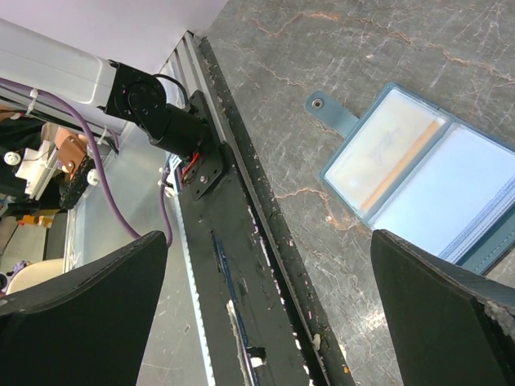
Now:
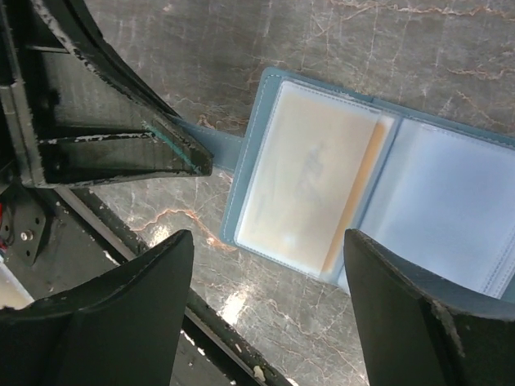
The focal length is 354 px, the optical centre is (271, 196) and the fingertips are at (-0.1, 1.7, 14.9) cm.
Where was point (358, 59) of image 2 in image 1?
[496, 115]
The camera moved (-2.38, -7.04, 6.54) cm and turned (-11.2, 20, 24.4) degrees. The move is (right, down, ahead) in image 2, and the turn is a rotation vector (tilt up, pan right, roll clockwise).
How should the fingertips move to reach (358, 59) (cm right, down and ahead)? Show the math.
In image 1: (496, 115)
Lens distortion: small
Without the rotation = (496, 115) rotated by (11.2, -20, -24.4) degrees = (301, -5)
Shift in y = -5 − 59 = -64 px
Pixels from centre = -5 − 196 = -201 px
Depth = (focal length × move down − pixels from centre × move ahead) ÷ shift = (354 × (-7.04) − (-201) × 6.54) ÷ (-64) = (-2492.16 − (-1314.54)) ÷ (-64) = -1177.62 ÷ (-64) = 18.4 cm
Right of the camera = (x − centre x) × depth ÷ focal length = (358 − 271) × 18.4 ÷ 354 = 4.5 cm
Down from the camera = (y − centre y) × depth ÷ focal length = (59 − 196) × 18.4 ÷ 354 = -7.1 cm
From the fingertips = (right, down, depth) − fingertips = (4.5, -7.1, 18.4) − (-0.1, 1.7, 14.9) = (4.6, -8.8, 3.5) cm
Between the fingers? no
